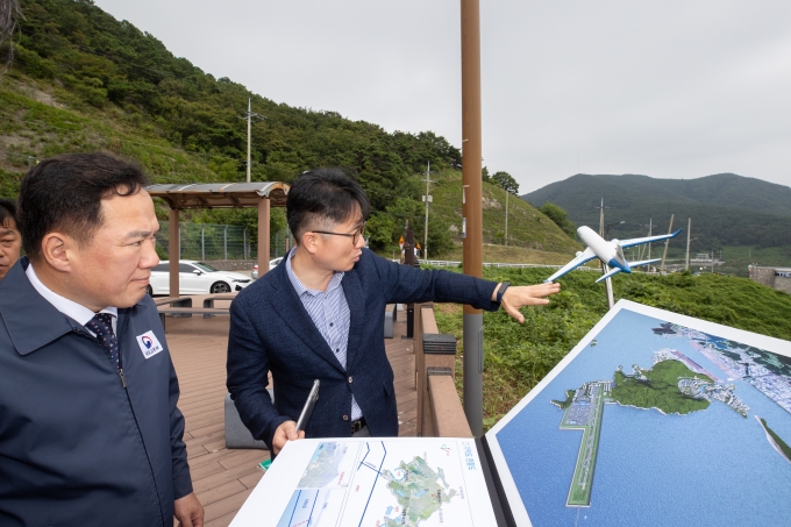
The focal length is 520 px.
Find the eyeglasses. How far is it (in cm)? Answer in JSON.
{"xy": [350, 235], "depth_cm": 146.3}
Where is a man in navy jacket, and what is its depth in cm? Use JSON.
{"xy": [334, 320], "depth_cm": 150.2}
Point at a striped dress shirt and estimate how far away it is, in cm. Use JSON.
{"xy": [328, 317], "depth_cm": 150.3}
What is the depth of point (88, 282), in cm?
110.6
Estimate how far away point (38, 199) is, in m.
1.074
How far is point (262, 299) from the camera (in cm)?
144.5
